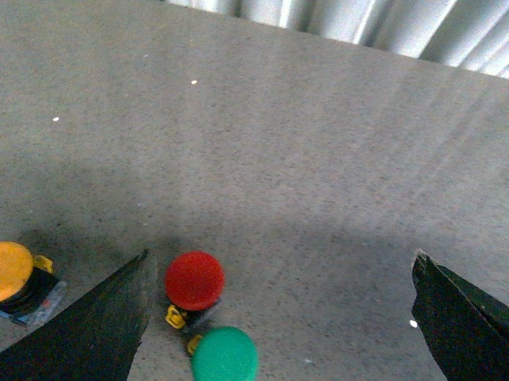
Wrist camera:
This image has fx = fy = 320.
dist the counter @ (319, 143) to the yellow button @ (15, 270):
32.2 cm.
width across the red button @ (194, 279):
3.7 cm.
